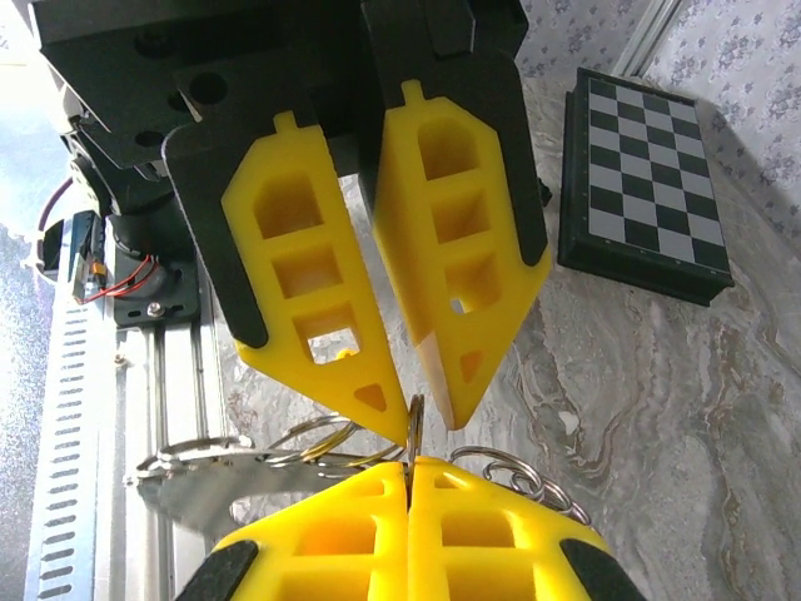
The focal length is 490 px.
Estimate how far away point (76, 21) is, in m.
0.08
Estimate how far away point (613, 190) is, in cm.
56.9
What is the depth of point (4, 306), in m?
0.42
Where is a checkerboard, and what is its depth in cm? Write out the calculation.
Location: (641, 199)
Opposite edges: (563, 183), (713, 190)
Apparent size = √((713 − 563)² + (190 − 183)²) = 150 px
True size ≈ 18.8 cm
Distance from the camera = focal length × true size / apparent size = 490 × 18.8 / 150 = 61.4 cm
